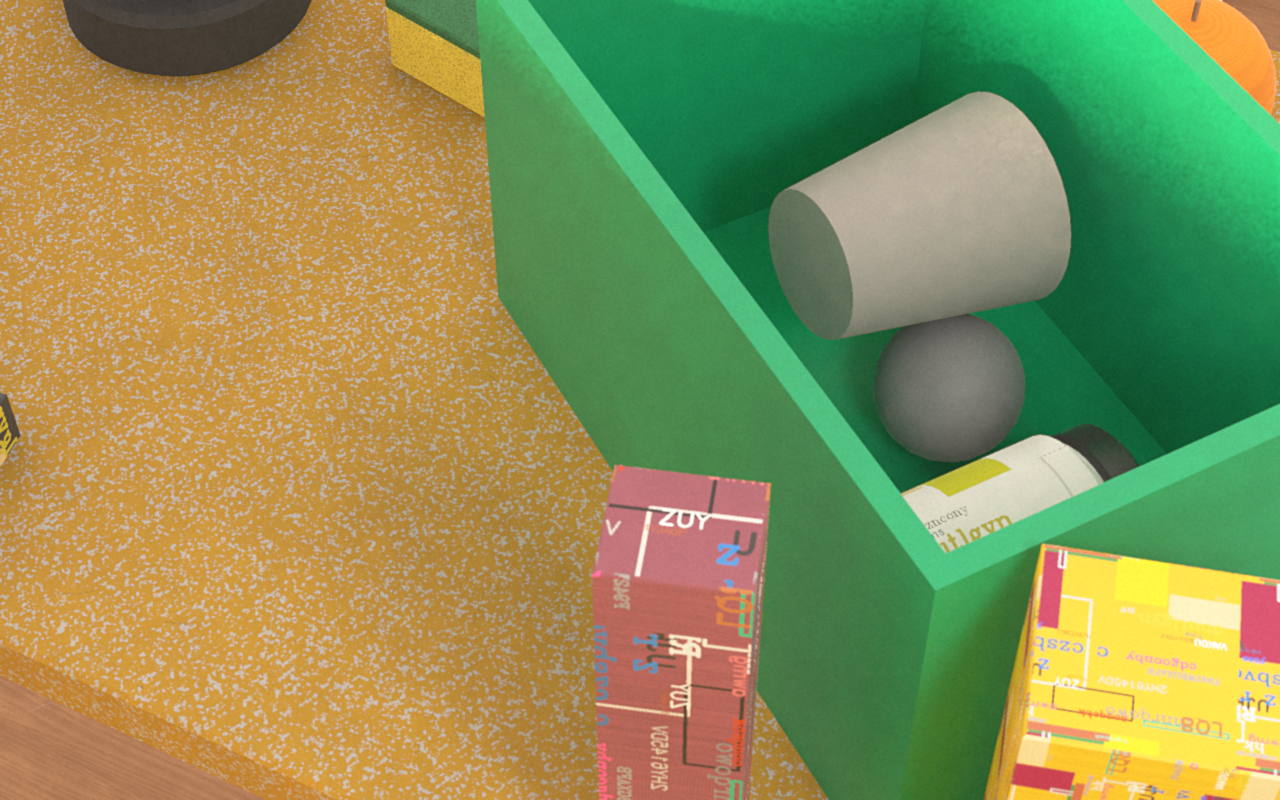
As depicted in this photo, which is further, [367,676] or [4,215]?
[4,215]

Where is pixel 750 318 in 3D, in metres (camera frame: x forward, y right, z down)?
(0.679, 0.033, -0.025)

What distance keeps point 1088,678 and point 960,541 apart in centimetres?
17.1

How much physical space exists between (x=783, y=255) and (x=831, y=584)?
17.4 centimetres

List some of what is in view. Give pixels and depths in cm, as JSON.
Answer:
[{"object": "ball", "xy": [949, 387], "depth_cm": 81.5}]

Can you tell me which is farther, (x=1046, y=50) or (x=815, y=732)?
(x=1046, y=50)

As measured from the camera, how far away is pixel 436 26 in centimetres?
96.3

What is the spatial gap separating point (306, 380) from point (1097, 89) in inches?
12.77

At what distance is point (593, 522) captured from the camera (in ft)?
2.762

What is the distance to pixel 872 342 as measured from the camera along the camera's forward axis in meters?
0.895

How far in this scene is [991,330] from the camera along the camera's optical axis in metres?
0.830

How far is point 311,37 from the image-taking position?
1019mm

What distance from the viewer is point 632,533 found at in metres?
0.614

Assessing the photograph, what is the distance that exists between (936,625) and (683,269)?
145mm

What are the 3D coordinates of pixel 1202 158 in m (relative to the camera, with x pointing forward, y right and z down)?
(0.764, 0.192, -0.082)

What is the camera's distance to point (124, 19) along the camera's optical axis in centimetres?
97.8

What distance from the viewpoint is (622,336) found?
0.785 metres

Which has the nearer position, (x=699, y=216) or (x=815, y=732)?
(x=815, y=732)
